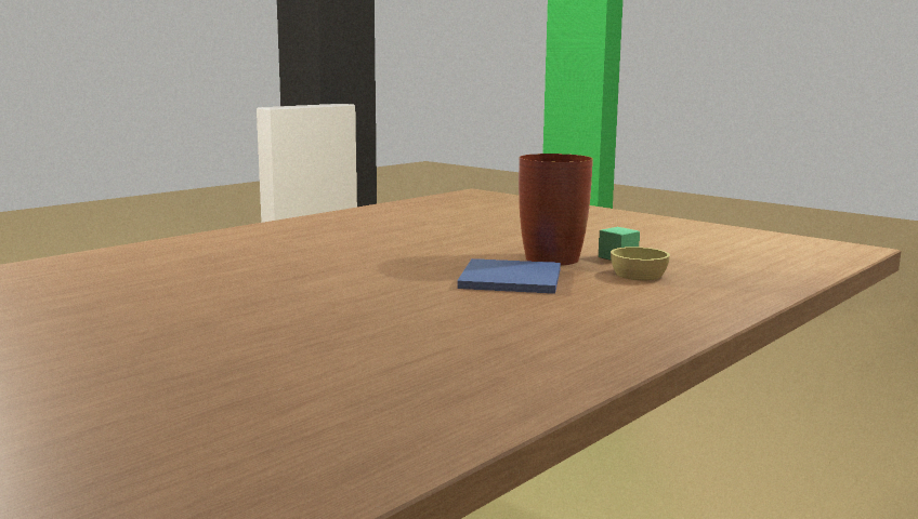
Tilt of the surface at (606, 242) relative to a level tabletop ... 90 degrees
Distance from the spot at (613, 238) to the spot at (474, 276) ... 20.8 cm
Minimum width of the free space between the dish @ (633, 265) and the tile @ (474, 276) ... 5.8 cm
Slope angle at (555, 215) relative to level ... 86 degrees
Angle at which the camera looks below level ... 13 degrees
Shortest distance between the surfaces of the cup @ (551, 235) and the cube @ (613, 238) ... 2.0 cm
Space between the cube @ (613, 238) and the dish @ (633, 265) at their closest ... 2.7 cm
